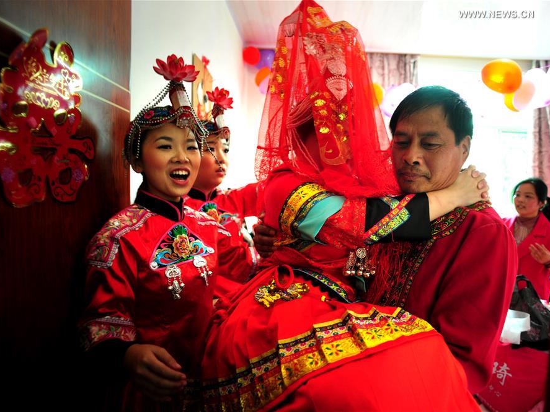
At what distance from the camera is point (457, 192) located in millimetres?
1081

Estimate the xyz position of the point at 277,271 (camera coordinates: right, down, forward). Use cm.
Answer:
(1, 19, 114)

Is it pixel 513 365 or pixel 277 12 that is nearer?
pixel 513 365

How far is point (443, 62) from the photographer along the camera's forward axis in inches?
232

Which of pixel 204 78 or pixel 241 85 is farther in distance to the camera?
pixel 241 85

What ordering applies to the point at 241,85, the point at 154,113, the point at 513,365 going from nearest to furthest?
the point at 154,113 → the point at 513,365 → the point at 241,85

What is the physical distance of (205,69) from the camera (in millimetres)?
3066

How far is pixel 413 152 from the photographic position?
1142mm

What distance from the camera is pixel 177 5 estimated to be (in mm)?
2357

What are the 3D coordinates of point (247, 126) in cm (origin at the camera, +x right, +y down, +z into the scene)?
(-43, -121, 580)

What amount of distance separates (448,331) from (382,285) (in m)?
0.21

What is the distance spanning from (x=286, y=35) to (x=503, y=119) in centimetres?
601

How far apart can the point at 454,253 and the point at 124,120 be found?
1.22m

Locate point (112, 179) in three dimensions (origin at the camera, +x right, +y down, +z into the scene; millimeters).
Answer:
(-573, -94, 1338)

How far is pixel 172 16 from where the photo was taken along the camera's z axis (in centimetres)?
228

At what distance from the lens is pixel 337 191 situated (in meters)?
1.06

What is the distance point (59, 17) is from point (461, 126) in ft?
3.85

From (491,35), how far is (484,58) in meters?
2.36

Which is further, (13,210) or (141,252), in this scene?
(141,252)

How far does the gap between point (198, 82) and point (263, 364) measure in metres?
2.48

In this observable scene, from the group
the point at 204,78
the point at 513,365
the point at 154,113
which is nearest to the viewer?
the point at 154,113

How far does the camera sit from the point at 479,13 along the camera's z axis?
2.42 m

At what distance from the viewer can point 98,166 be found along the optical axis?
1229 millimetres
